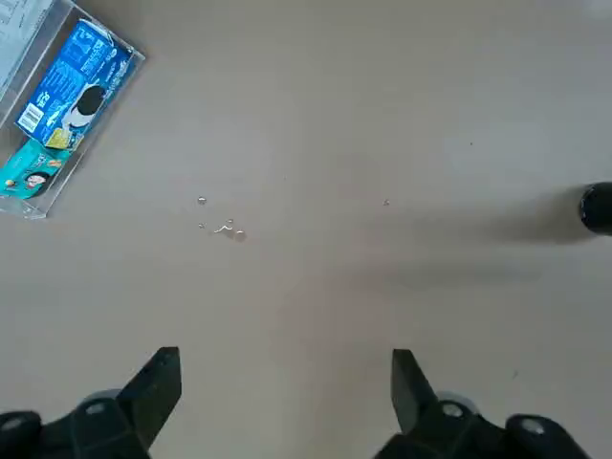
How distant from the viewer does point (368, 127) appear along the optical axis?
582 millimetres

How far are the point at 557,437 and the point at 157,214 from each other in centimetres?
60.5

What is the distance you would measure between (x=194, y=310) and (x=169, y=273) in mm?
75

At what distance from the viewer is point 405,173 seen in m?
0.590

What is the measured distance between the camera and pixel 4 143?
0.537 meters

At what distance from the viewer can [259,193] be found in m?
0.597

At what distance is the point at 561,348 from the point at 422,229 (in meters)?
0.318

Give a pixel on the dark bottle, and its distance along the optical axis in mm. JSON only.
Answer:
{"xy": [597, 207], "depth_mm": 564}

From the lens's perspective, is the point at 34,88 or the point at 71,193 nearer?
the point at 34,88

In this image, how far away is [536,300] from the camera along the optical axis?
0.614 meters

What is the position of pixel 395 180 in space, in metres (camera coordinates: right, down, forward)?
(0.140, -0.087, 0.592)

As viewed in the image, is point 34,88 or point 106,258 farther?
point 106,258

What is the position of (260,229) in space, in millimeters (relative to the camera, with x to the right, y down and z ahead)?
(-77, -9, 605)

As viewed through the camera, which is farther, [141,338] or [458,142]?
[141,338]

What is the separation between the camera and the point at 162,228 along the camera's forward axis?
606mm

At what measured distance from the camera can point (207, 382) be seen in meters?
0.641

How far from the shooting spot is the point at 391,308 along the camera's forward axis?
0.620 m

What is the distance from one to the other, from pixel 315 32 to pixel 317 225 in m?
0.296
